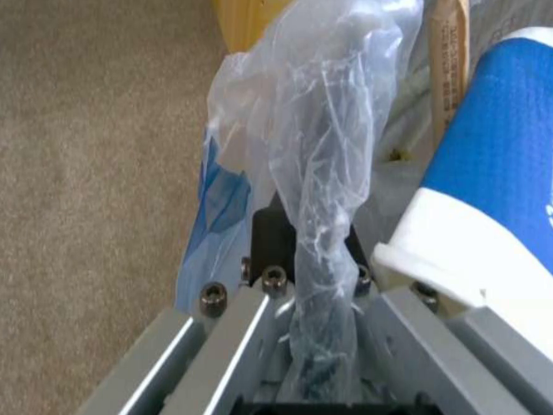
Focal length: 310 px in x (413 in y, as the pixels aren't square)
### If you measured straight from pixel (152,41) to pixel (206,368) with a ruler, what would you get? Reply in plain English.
The actual distance between pixel (152,41) and pixel (206,368) is close to 52.2 cm.

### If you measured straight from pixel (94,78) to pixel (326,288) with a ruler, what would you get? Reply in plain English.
The actual distance between pixel (94,78) and pixel (326,288) is close to 48.3 cm.

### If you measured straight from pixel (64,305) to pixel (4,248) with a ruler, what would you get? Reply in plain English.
The actual distance between pixel (64,305) and pixel (4,248) is close to 9.0 cm.

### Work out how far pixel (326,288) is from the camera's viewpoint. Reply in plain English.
In this image, the depth of pixel (326,288) is roughly 9.5 cm.

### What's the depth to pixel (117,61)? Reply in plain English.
The camera is separated from pixel (117,61) by 46.6 cm.

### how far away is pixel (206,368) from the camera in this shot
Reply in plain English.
From where the picture was taken, pixel (206,368) is about 7.0 cm away.

